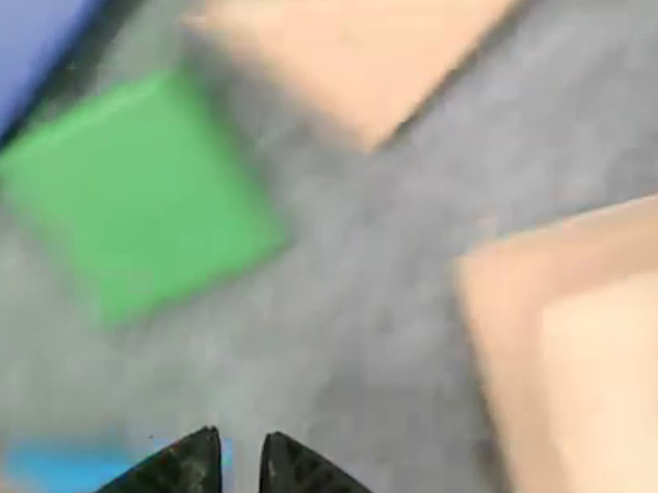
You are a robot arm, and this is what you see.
Prompt: Does moving the plain wooden triangle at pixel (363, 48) a short way to the right in the image take it farther from the green square?
a. yes b. no
Response: a.

Prompt: The gripper is over the plain wooden triangle and must go to the green square. Which way across the image should it move, right or left?
a. left b. right
Response: a.

Prompt: If your eyes travel up the frame, which of the plain wooden triangle or the green square is the final one they meet?
a. the plain wooden triangle b. the green square
Response: a.

